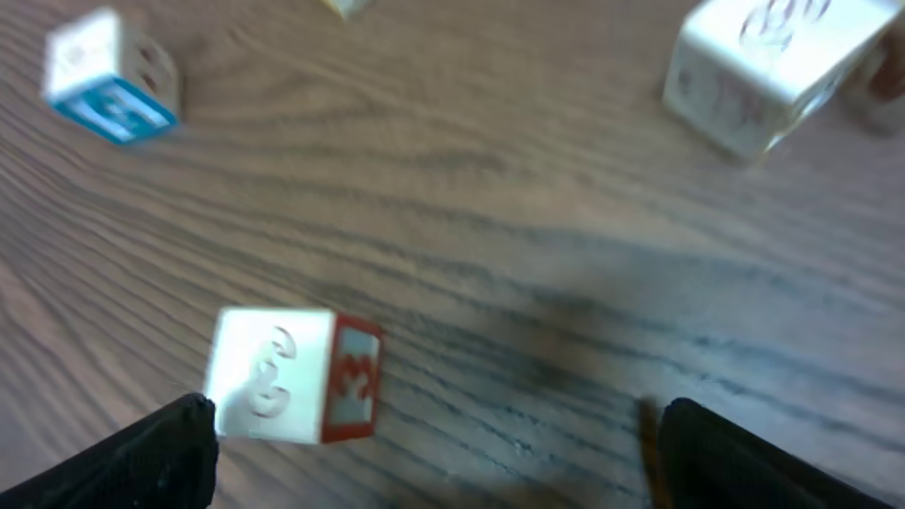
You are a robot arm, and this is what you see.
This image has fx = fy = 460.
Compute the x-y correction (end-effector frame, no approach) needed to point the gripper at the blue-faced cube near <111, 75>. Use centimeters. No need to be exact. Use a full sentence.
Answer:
In the wrist camera view, aligning the jaws with the blue-faced cube near <111, 75> takes a move of 12 centimeters to the left and 6 centimeters up.
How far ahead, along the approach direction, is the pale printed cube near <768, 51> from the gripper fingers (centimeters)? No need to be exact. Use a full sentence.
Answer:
For the fingertips to be even with the pale printed cube near <768, 51>, the arm must advance 3 centimeters.
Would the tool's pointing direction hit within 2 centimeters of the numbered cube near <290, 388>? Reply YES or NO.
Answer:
NO
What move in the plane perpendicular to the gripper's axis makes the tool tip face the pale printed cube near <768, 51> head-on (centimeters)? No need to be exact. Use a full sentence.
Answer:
For a straight-on approach to the pale printed cube near <768, 51>, shift the end effector 7 centimeters to the right and 7 centimeters up.
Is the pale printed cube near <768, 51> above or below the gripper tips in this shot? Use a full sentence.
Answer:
In the shot, the pale printed cube near <768, 51> is above the gripper tips.
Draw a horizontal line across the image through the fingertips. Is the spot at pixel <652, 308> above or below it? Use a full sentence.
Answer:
In the image, the spot at pixel <652, 308> is above the fingertips.
